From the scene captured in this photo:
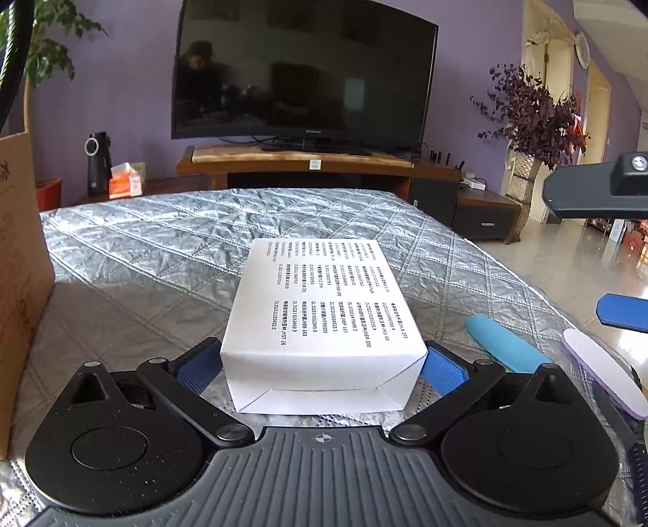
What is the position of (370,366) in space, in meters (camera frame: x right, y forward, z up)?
(0.021, 0.129, -0.041)

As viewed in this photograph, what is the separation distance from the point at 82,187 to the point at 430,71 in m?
1.617

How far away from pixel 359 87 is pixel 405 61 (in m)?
0.250

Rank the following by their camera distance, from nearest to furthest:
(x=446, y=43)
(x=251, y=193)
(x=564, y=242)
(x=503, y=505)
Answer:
(x=503, y=505), (x=251, y=193), (x=446, y=43), (x=564, y=242)

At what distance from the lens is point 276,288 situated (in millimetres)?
163

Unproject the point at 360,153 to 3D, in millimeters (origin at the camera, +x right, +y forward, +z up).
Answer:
(142, 1093, 465)

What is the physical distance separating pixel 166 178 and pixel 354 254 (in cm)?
119.0

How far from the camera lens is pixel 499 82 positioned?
1.317 metres

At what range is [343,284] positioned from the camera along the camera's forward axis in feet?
0.553

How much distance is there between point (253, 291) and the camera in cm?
15.9

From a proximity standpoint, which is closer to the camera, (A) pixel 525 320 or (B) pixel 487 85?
(A) pixel 525 320

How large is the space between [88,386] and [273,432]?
0.213 feet

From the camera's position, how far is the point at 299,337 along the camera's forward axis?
0.131m

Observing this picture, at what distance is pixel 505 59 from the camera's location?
4.321 feet

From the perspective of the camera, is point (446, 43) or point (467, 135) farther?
point (467, 135)

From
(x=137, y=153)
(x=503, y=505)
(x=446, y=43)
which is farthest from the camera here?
(x=446, y=43)

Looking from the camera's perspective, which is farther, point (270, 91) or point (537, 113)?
point (537, 113)

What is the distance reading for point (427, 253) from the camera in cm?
35.8

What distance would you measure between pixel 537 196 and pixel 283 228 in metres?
2.734

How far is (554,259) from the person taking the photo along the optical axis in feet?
4.893

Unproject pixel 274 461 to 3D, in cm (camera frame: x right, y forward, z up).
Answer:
(-1.0, 5.2, -3.8)

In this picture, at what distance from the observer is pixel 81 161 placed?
0.947 m

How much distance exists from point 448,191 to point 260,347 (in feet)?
4.219
